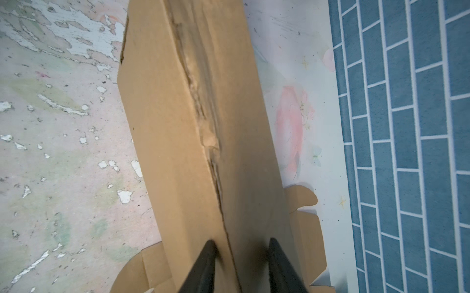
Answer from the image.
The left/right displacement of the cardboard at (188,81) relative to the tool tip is 2 cm to the left.
